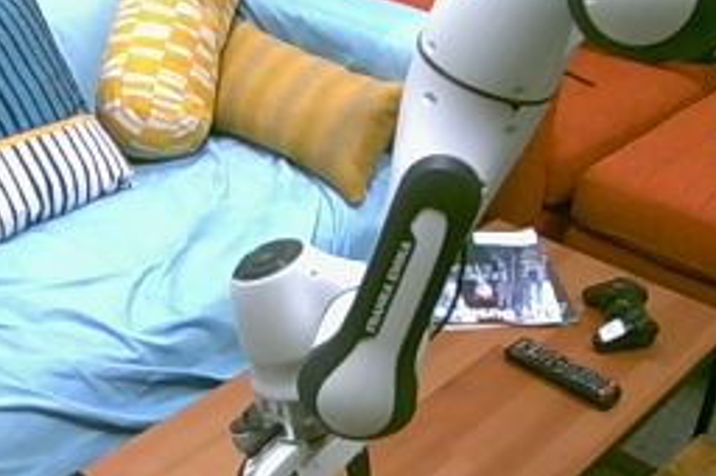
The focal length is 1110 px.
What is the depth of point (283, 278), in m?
0.955
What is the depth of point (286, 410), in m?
1.019
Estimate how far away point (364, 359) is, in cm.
87.7
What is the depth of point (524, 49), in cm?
77.7
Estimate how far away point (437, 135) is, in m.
0.816
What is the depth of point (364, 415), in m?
0.893
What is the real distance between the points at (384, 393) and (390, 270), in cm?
10.4
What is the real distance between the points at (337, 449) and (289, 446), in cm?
7.5
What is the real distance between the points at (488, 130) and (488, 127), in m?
0.002
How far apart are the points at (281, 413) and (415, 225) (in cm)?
26.9
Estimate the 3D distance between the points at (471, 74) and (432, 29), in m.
0.048
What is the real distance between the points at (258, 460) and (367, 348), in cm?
20.4
